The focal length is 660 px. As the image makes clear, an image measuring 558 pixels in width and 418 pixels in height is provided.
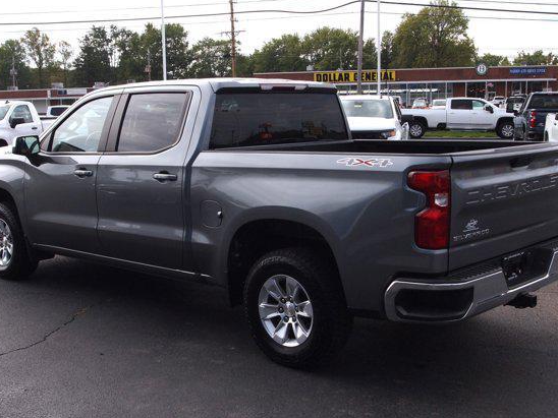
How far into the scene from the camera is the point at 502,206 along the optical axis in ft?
13.2

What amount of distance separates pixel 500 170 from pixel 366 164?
2.84 feet

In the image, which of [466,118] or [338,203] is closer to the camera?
[338,203]

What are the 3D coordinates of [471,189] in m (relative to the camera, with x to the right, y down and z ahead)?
(1.10, -0.11, 3.75)

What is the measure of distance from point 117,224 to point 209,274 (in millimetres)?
1015

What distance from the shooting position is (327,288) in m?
4.09

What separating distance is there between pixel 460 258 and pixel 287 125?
215 cm

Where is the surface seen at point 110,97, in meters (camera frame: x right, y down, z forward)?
(-1.44, -0.95, 5.60)

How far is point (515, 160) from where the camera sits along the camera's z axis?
414 cm

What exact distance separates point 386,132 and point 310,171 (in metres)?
11.1

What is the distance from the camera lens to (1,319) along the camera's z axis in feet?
18.0

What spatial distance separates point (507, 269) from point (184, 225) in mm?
2259

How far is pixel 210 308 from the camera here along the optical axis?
229 inches

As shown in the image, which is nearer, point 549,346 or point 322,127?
point 549,346

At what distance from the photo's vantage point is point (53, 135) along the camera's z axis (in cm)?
608

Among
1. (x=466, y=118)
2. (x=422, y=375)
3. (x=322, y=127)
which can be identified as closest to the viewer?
(x=422, y=375)

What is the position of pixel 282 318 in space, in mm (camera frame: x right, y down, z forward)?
(24, 740, 4419)

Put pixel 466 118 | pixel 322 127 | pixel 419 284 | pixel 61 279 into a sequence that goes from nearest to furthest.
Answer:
pixel 419 284
pixel 322 127
pixel 61 279
pixel 466 118

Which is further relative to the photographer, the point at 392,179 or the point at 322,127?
the point at 322,127

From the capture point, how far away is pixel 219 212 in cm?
458

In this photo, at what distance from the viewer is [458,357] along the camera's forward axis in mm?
4591

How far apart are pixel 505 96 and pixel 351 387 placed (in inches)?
2939

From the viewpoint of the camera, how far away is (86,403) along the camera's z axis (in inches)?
154
